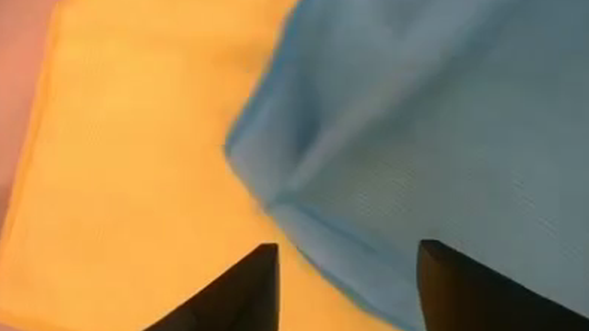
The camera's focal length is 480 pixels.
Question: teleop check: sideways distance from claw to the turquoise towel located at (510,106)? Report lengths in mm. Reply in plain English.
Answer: The sideways correction needed to align the end effector with the turquoise towel located at (510,106) is 78 mm right.

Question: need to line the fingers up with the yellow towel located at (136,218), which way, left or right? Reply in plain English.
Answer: The side of the gripper that the yellow towel located at (136,218) is on is the left.

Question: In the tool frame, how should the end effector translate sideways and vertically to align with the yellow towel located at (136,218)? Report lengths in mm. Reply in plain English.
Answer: In the tool frame, pointing the fingers straight at the yellow towel located at (136,218) calls for a shift of 85 mm left and 35 mm down.

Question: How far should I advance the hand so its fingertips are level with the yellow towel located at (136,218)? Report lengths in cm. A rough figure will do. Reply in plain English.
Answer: The remaining forward travel before the fingers are even with the yellow towel located at (136,218) is 10 cm.

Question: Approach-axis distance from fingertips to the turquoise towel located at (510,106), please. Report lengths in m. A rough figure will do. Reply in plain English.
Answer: Along where the gripper points, the separation between its tips and the turquoise towel located at (510,106) is 0.11 m.

